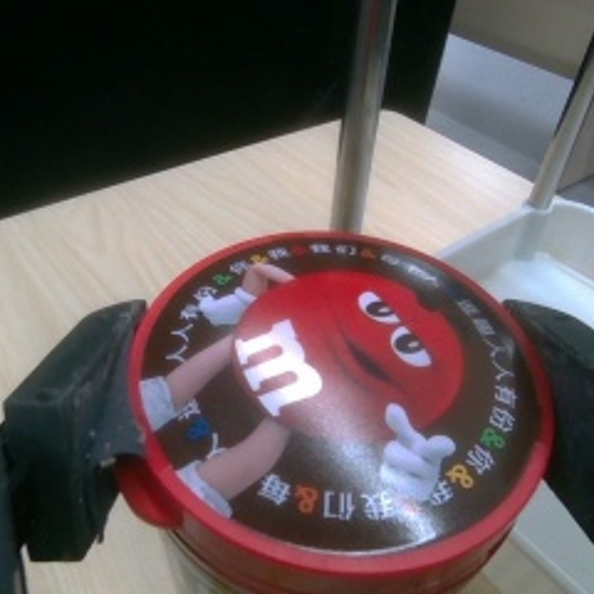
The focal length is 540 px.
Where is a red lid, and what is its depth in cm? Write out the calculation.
Pixel: (342, 404)
Edge pixels: (137, 412), (550, 412)
Apparent size = 550 − 137 = 413 px
Physical size ≈ 6.0 cm
Distance = focal length × physical size ÷ apparent size = 540 × 6.0 ÷ 413 = 7.8 cm
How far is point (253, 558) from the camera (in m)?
0.064
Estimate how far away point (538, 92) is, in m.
2.210
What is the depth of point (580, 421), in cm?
7.7
